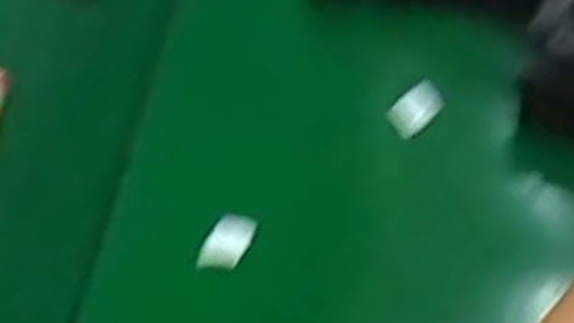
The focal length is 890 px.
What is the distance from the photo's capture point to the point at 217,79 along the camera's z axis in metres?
0.488

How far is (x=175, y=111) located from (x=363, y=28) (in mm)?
112

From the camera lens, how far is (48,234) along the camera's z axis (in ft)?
2.666

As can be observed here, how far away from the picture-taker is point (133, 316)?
0.481 meters

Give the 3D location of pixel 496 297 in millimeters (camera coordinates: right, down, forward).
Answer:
(106, 69, 447)

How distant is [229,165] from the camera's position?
0.489m

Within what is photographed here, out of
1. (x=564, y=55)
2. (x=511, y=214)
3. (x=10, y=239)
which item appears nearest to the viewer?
(x=564, y=55)

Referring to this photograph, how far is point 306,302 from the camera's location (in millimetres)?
477

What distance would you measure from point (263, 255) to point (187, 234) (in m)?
0.042

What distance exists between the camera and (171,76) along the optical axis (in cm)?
49.2

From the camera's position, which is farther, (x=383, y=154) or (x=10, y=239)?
(x=10, y=239)

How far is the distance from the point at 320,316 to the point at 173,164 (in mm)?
114

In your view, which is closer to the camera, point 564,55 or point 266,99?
point 564,55

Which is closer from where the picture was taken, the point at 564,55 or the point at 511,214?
the point at 564,55

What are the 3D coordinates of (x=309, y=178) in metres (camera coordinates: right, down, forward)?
(0.012, 0.009, 0.482)

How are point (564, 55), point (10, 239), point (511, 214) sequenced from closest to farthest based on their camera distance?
point (564, 55), point (511, 214), point (10, 239)

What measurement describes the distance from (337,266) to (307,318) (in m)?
0.031

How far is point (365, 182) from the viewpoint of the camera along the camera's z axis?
474mm

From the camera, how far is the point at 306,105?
47.9cm

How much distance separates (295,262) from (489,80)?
0.461ft

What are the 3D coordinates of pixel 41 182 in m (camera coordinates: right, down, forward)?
(-0.222, 0.019, 0.830)

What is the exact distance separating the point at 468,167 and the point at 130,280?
18.9cm

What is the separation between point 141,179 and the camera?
0.491 metres
